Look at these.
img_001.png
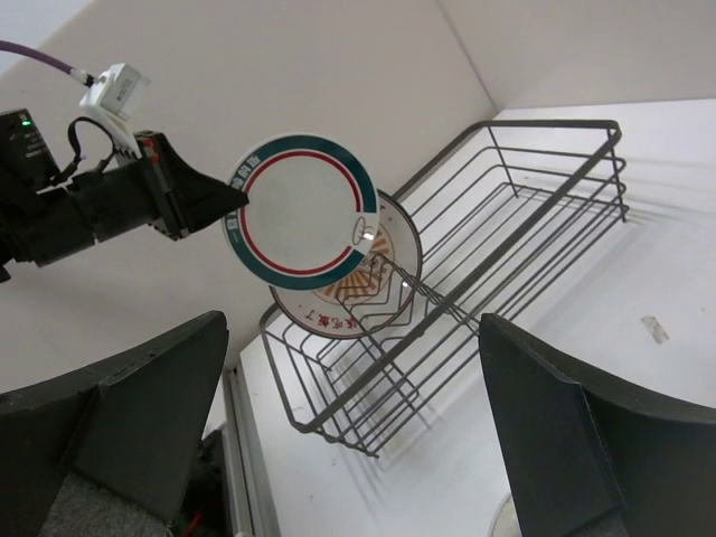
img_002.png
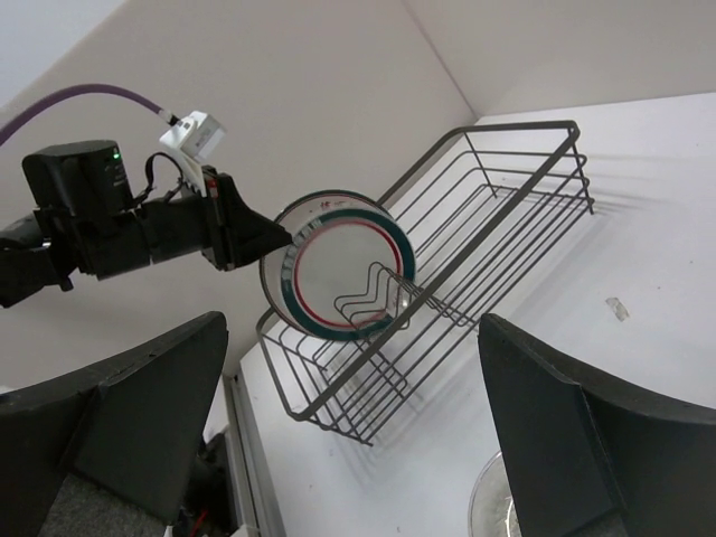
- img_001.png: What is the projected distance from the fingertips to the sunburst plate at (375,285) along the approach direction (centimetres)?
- 25.6 centimetres
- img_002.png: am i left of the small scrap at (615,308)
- Yes
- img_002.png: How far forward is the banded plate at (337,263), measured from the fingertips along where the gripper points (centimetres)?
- 29.1 centimetres
